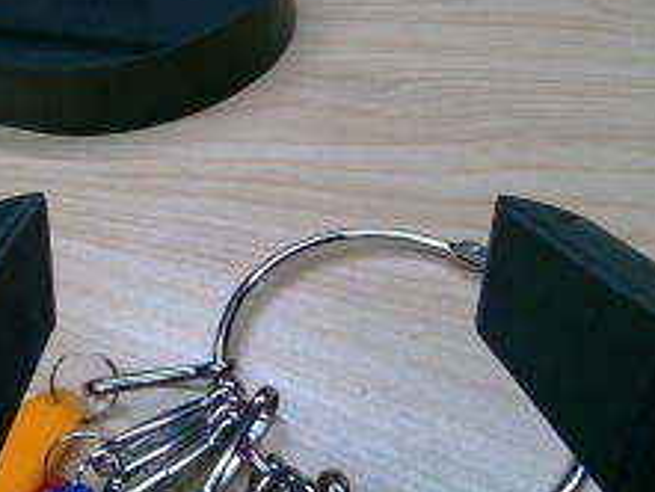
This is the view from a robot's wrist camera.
[request] Estimate the camera's range to the spot at pixel column 585, row 244. Tell me briefly.
[reply] About 8.9 centimeters from the camera.
[request] Distance of the spot at pixel column 149, row 69 from the lens? Tell me briefly.
[reply] Approximately 22.1 centimeters.
[request] Depth to the spot at pixel column 134, row 63, please. Tell me briefly.
[reply] The depth is 21.7 centimeters.
